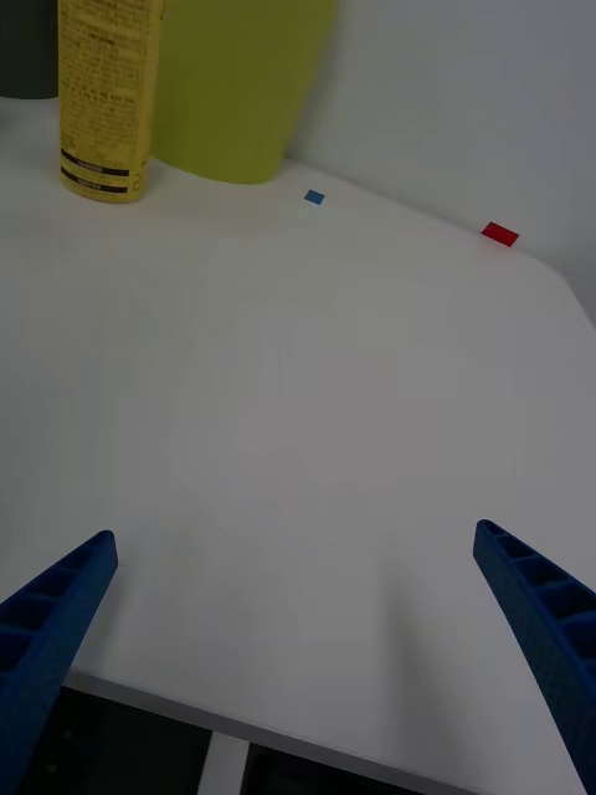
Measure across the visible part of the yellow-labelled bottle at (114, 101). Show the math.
Actual span ≈ 6.3 cm
Edge pixels: (60, 101), (154, 101)
Span in pixels = 154 - 60 = 94 px
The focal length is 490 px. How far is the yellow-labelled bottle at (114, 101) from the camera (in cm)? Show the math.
Distance = focal length · actual span / span in pixels = 490 · 6.3 / 94 = 32.8 cm
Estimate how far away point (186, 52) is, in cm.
40.6
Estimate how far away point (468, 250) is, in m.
0.571
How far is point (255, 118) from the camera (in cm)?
45.0
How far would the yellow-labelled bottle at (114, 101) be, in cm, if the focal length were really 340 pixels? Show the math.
Distance = focal length · actual span / span in pixels = 340 · 6.3 / 94 = 22.8 cm
